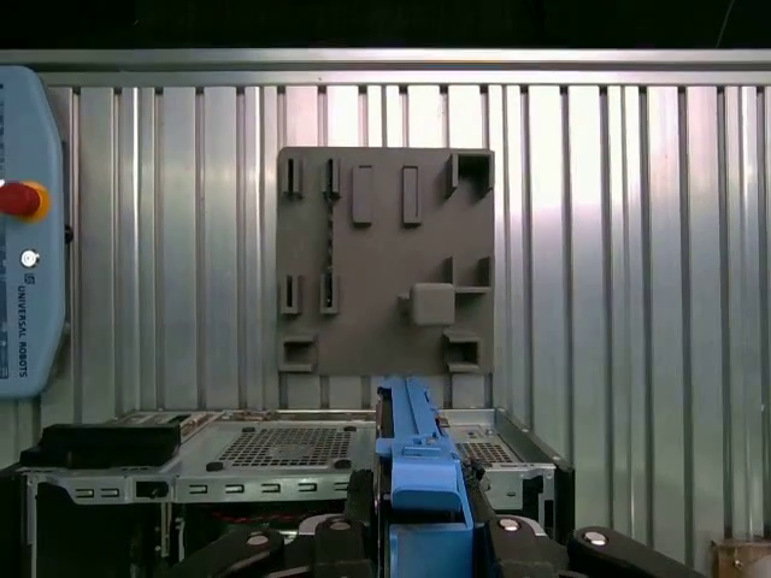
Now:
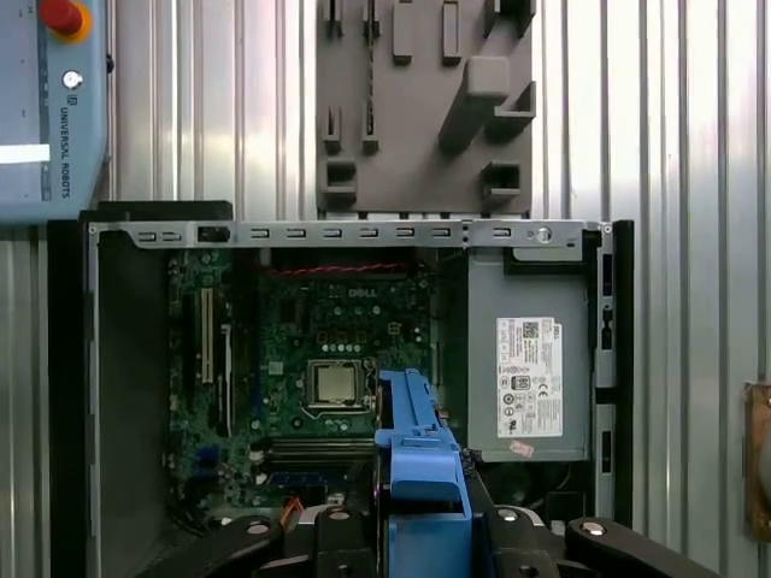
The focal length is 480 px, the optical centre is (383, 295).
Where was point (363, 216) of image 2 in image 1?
[325, 381]
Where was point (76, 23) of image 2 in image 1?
[34, 205]
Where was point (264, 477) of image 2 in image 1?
out of view
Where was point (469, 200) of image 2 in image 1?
[430, 364]
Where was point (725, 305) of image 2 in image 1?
[691, 461]
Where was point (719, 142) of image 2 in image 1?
[684, 298]
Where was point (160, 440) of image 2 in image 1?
out of view
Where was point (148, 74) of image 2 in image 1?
[109, 236]
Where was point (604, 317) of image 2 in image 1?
hidden
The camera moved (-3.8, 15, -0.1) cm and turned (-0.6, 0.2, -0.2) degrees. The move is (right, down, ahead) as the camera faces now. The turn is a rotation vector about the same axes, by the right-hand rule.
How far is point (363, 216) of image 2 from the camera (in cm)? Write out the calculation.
In image 1: (325, 381)
Lens distortion: small
With the camera's turn undone = (325, 381) rotated by (0.6, -0.2, 0.2) degrees = (323, 376)
Disparity in y = 376 − 216 = 160 px
Pixels from centre = 376 − 295 = 81 px
Depth = (focal length × move down − pixels from centre × move ahead) ÷ disparity = (480 × 15 − 81 × (-0.1)) ÷ 160 = (7200 − (-8.1)) ÷ 160 = 7208.1 ÷ 160 = 45.1 cm
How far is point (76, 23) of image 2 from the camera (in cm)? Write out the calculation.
In image 1: (34, 205)
Lens distortion: small
With the camera's turn undone = (34, 205) rotated by (0.6, -0.2, 0.2) degrees = (31, 198)
Disparity in y = 198 − 23 = 175 px
Pixels from centre = 198 − 295 = -97 px
Depth = (focal length × move down − pixels from centre × move ahead) ÷ disparity = (480 × 15 − (-97) × (-0.1)) ÷ 175 = (7200 − 9.7) ÷ 175 = 7190.3 ÷ 175 = 41.1 cm
